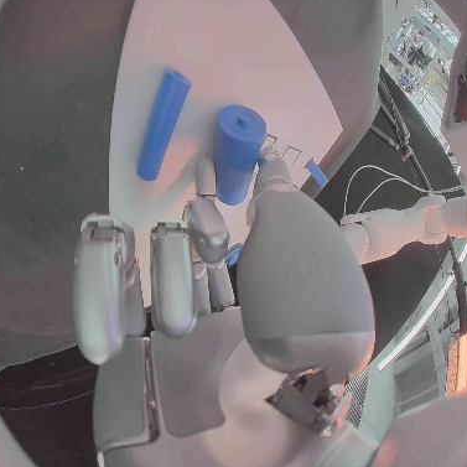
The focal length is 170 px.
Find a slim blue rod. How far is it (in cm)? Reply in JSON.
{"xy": [162, 123], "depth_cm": 8.1}
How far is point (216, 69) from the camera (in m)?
0.085
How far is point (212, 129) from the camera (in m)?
0.115
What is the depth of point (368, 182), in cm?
59.1
